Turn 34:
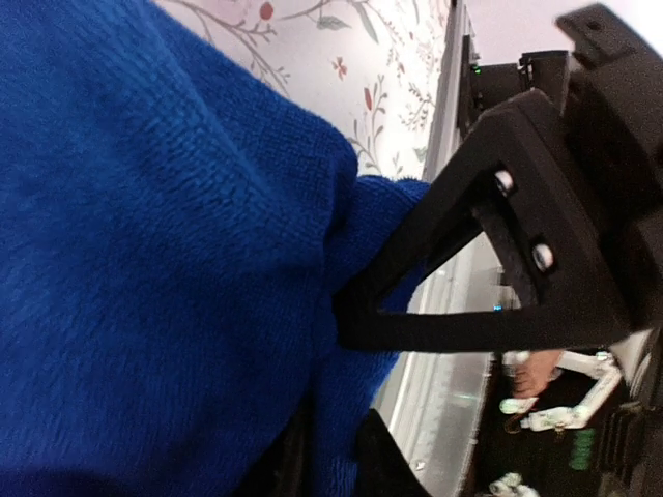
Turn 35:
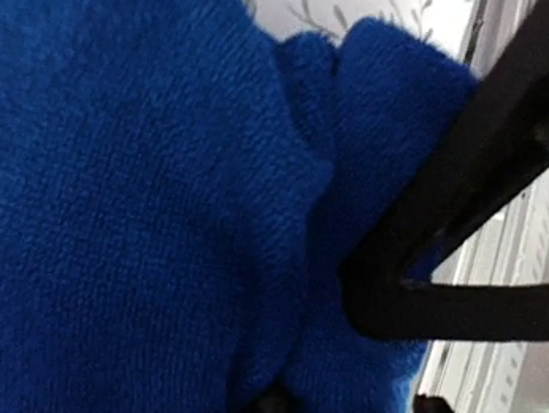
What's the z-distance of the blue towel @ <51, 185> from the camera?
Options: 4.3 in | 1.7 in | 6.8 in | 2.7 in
2.7 in
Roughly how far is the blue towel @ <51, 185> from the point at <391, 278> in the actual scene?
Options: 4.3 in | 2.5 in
2.5 in
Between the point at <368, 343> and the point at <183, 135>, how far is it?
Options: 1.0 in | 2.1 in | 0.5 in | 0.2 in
2.1 in
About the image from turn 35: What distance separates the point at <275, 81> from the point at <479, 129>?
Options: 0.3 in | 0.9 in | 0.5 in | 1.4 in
1.4 in
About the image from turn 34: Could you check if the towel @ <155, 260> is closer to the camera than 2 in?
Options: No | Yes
No
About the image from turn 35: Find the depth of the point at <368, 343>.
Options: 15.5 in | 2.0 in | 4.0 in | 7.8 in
4.0 in
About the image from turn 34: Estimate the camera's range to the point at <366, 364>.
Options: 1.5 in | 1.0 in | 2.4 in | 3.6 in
3.6 in
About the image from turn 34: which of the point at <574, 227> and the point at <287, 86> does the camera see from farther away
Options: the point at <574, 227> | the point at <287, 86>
the point at <287, 86>
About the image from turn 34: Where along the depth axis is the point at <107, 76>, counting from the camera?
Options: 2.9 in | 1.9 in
1.9 in
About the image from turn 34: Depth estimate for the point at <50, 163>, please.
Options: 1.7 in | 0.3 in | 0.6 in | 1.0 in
1.7 in
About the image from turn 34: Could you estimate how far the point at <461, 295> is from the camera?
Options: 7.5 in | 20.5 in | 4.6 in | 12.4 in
12.4 in
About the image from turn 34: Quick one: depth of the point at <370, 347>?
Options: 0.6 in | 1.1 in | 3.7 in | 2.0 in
3.7 in
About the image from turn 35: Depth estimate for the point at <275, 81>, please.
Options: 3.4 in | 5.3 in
3.4 in
